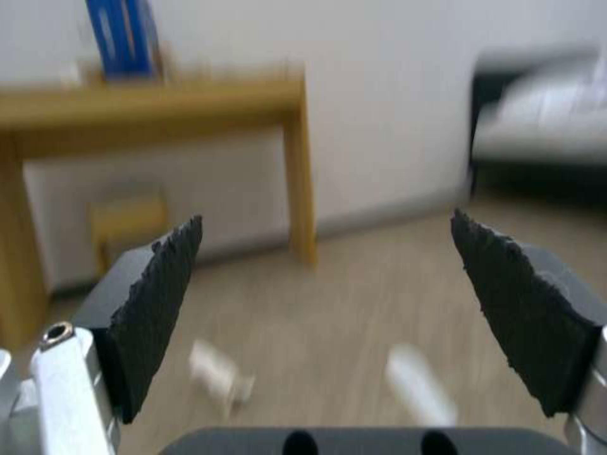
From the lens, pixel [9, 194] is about 1.39 m away.
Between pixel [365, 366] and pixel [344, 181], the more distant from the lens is pixel [344, 181].
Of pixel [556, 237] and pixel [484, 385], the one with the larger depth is pixel [556, 237].
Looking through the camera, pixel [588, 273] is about 1.35 m away.
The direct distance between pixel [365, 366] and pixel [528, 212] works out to 1.82 m.
